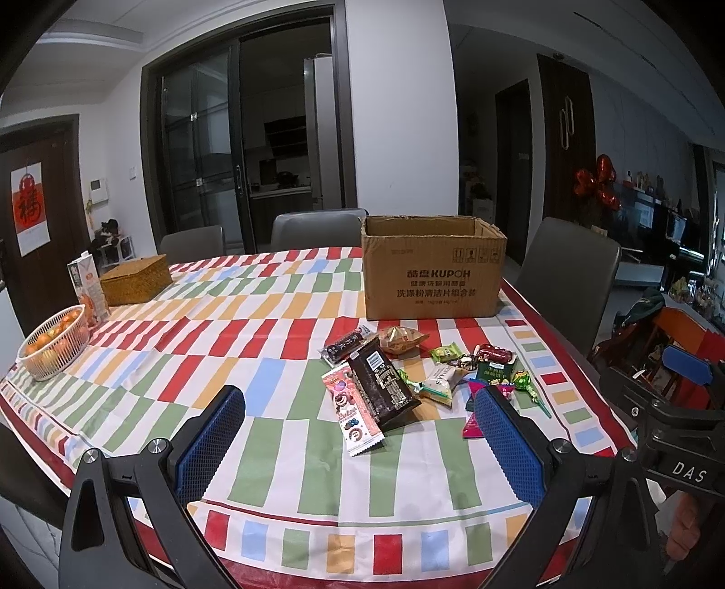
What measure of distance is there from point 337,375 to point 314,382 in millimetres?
35

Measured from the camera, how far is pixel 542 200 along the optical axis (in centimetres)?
205.8

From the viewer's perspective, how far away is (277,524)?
0.178 meters

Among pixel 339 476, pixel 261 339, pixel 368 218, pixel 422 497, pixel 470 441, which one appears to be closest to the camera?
pixel 422 497

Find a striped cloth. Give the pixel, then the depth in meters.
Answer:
(272, 345), 0.425 meters

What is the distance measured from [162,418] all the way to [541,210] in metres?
2.904

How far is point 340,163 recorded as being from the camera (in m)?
1.484

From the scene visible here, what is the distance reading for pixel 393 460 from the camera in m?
0.241

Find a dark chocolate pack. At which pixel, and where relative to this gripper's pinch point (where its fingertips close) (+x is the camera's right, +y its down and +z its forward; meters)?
[385,390], offset (0.029, 0.054, 0.162)

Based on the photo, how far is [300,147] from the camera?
3279mm

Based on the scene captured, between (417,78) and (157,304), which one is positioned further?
(417,78)

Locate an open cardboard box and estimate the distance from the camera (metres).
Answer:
(433, 281), 0.429 metres

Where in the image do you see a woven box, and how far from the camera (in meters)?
(136,279), 0.585 meters

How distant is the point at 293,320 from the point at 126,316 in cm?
50.1

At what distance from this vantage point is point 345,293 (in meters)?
0.577

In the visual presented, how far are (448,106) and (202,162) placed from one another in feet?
5.292

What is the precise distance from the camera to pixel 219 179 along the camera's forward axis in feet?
5.153

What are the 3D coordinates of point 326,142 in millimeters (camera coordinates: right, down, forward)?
(-201, -1021, 1494)

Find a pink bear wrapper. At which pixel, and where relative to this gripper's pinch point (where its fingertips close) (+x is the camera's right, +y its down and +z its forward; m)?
(351, 408), offset (-0.008, 0.073, 0.156)

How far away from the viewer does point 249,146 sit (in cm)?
319.3

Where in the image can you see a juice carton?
(89, 290)

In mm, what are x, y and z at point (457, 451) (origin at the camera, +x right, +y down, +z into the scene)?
(99, 143, 241)

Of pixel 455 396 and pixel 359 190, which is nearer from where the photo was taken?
pixel 455 396
